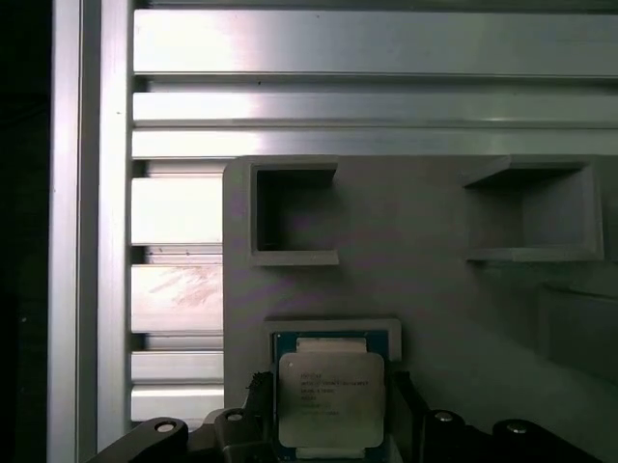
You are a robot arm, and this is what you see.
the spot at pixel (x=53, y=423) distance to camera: 0.170 meters.
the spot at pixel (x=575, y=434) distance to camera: 0.170 meters.
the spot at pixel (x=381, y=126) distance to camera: 0.179 meters.
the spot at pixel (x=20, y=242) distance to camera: 0.983 meters.
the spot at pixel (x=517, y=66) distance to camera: 0.180 meters.
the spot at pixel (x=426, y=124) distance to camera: 0.180 meters.
